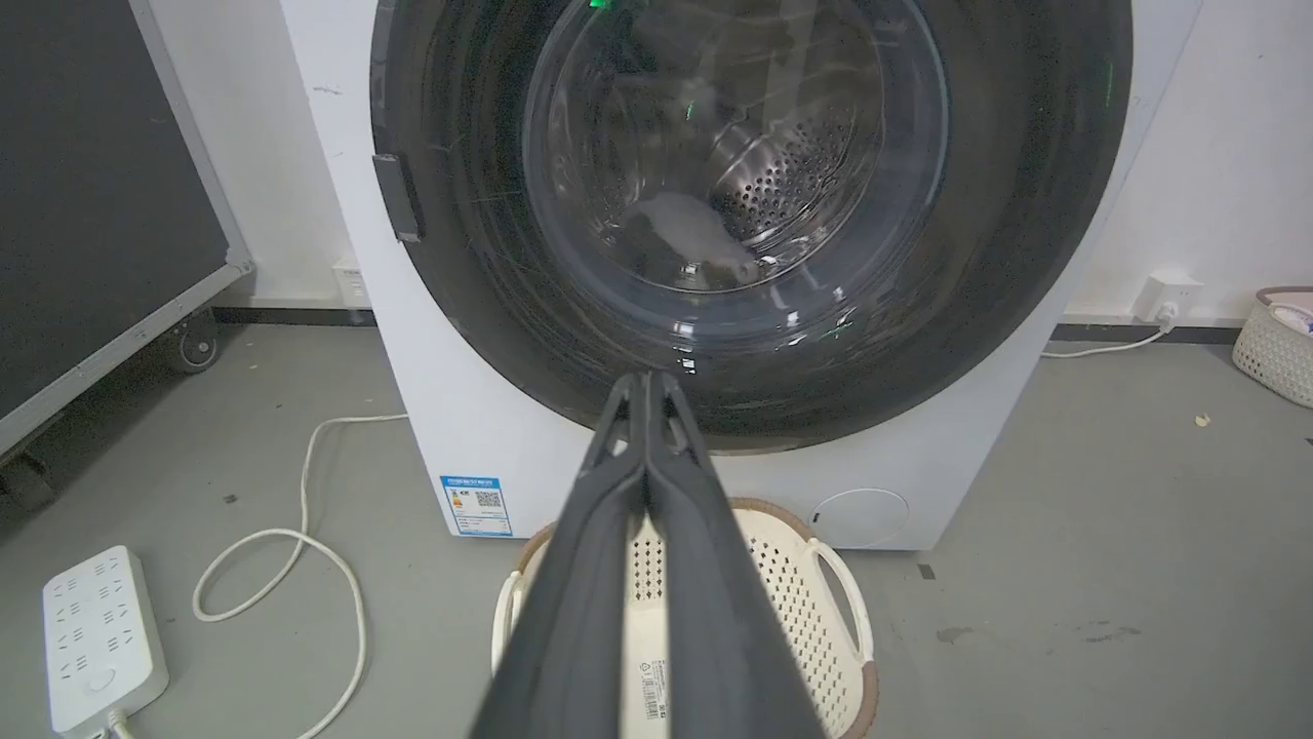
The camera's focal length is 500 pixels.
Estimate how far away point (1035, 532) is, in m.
0.676
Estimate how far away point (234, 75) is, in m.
0.846
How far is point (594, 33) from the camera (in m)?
0.341
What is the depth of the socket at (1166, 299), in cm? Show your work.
True size ≈ 12.5 cm
Edges: (1153, 323), (1183, 270)
Size in the image = √((1183 - 1153)² + (323 - 270)²) = 61 px
Depth = focal length · true size / size in the image = 500 · 12.5 / 61 = 102.5 cm
